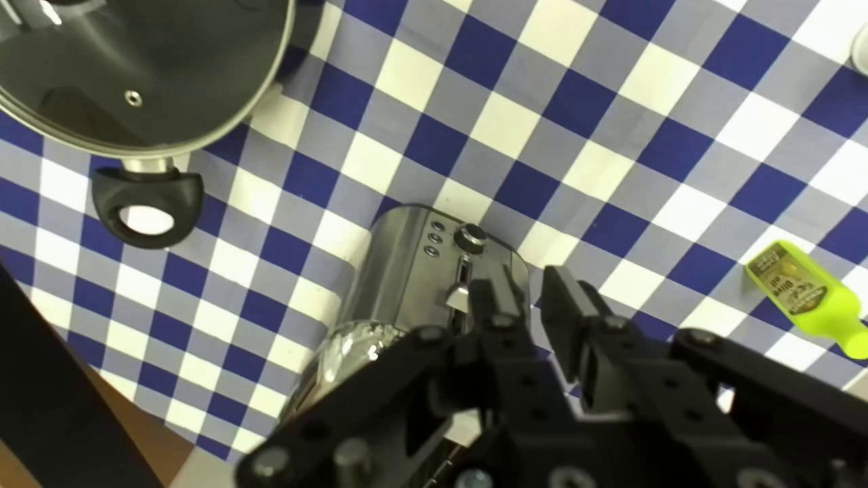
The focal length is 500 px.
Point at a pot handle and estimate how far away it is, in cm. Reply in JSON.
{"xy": [170, 190], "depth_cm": 34.4}
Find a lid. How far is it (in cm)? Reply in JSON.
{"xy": [137, 75], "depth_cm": 40.2}
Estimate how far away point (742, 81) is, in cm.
36.6
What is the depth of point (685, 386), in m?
0.096
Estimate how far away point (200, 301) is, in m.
0.519
